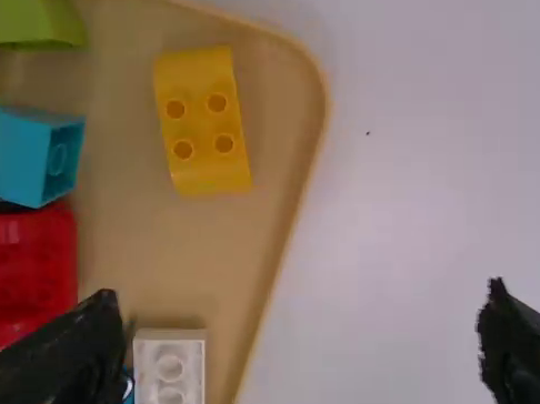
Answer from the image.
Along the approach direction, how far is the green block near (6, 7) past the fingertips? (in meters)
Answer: 0.089 m
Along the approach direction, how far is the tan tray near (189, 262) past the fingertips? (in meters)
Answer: 0.090 m
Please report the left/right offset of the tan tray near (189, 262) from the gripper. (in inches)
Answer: left by 2.0 in
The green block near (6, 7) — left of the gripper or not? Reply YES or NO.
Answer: YES
